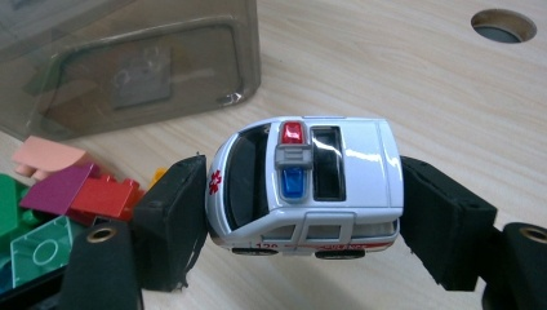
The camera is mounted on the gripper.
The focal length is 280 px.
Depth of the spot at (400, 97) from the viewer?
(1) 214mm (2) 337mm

(1)

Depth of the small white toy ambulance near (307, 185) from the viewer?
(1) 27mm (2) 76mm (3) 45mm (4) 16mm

(2)

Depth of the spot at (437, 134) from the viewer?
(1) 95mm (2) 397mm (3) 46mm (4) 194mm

(4)

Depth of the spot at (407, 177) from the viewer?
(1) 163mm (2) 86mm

(2)

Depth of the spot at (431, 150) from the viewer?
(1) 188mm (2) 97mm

(1)

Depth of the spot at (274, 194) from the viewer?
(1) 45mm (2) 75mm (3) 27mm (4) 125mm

(2)

